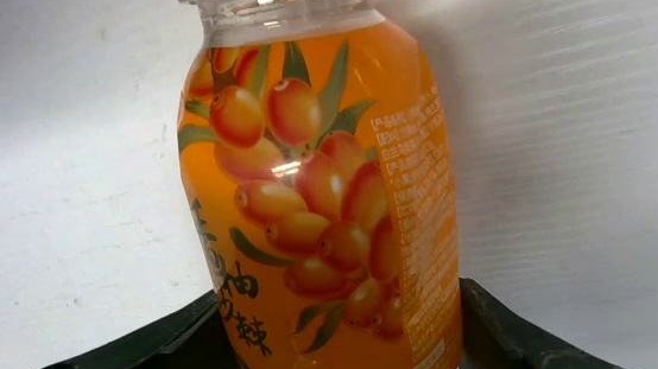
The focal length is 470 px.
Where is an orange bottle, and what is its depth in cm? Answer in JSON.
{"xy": [321, 220], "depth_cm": 8.6}
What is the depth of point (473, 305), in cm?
11.8
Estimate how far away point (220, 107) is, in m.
0.083
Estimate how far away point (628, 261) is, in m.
0.159
